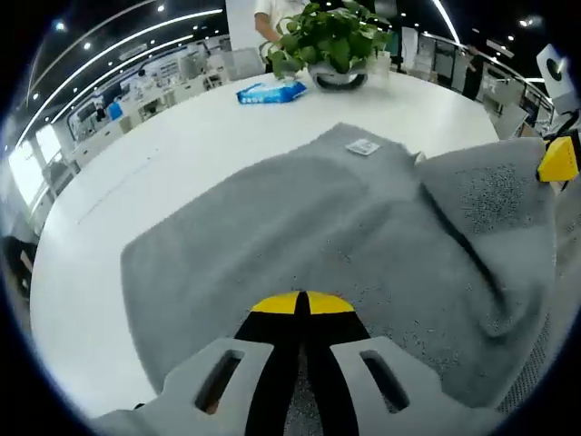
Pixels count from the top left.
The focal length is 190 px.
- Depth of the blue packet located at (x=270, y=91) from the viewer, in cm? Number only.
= 40.6
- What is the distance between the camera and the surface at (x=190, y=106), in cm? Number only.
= 56.4
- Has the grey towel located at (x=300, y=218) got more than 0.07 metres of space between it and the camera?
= Yes.
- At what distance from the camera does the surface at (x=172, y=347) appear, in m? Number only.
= 0.092
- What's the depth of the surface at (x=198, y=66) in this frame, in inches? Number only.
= 84.8
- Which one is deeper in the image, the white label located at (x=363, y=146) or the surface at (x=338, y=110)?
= surface at (x=338, y=110)
